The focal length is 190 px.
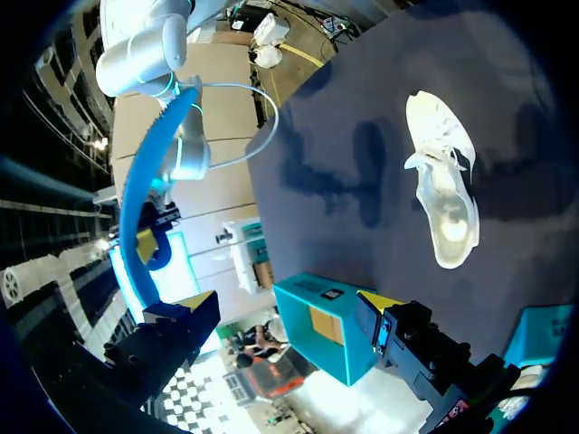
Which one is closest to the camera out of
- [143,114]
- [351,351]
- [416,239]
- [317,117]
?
[416,239]

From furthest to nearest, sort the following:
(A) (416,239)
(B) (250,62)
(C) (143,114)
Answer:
(B) (250,62)
(C) (143,114)
(A) (416,239)

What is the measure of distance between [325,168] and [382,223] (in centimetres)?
22.5

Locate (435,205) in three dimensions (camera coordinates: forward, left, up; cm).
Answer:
(22.8, -22.6, 2.4)

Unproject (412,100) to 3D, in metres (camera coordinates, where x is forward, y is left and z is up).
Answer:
(0.219, -0.205, 0.200)

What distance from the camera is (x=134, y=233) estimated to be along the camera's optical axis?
0.14 metres

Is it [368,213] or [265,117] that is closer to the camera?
[368,213]

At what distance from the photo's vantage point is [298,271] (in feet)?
2.59

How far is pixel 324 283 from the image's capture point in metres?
0.60

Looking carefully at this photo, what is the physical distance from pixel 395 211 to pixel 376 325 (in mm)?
357

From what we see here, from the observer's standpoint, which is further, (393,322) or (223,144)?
(223,144)

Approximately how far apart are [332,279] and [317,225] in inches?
7.39

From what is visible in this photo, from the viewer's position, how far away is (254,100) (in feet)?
7.11

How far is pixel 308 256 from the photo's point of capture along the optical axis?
0.69m

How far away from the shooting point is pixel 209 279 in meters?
2.19

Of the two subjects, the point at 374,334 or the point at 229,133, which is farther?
the point at 229,133

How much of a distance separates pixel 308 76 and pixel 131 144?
192.7 cm

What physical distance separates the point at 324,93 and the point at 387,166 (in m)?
0.28

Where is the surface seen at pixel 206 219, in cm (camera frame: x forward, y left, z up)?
(207.1, 93.5, 2.6)

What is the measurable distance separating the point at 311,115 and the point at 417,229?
0.43 meters

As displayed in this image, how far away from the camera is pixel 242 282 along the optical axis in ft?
6.80

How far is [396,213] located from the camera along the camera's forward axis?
0.36m

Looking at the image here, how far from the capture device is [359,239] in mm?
473
